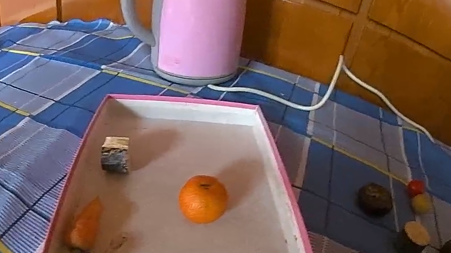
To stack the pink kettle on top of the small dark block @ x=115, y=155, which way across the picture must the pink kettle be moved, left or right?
Left
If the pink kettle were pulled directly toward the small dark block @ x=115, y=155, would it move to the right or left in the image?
Left
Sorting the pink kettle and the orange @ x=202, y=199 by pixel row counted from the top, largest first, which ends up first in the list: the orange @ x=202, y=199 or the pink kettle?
The orange
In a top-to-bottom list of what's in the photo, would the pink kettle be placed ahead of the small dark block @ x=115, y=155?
Yes
